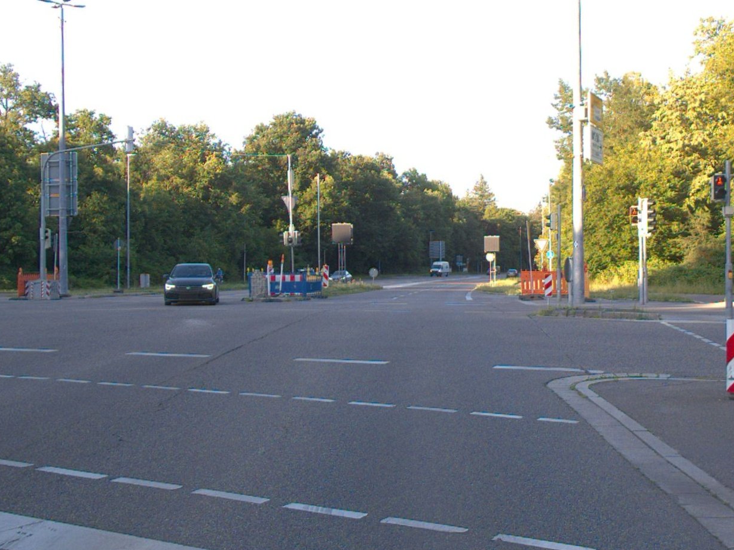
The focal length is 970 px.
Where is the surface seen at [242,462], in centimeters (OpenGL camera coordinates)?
(-92, -132, -724)

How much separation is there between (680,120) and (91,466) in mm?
61429

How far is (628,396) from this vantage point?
10296 mm

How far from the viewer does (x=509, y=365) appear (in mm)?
13168

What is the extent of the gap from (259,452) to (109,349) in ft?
32.0

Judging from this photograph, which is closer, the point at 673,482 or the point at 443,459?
the point at 673,482

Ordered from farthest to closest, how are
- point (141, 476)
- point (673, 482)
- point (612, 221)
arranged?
point (612, 221) → point (141, 476) → point (673, 482)

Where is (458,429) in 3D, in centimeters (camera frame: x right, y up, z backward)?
(82, -130, -856)

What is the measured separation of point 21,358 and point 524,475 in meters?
10.7

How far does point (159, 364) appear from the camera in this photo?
46.6ft

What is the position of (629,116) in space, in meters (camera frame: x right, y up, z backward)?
(20.58, 11.85, -74.45)

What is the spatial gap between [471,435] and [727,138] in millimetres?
52817

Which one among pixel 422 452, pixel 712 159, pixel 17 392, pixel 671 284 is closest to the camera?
pixel 422 452

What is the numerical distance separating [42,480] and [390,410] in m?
3.62

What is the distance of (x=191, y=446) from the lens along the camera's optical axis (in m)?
7.93

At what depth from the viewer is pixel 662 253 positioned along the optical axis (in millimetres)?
59144

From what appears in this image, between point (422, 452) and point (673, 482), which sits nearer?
point (673, 482)

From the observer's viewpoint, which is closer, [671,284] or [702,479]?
[702,479]

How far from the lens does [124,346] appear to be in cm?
1743

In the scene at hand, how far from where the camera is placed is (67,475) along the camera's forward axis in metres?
7.00

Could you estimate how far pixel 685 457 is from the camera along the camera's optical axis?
733cm

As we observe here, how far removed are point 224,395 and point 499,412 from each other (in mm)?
3293

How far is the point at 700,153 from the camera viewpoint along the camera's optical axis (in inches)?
2521
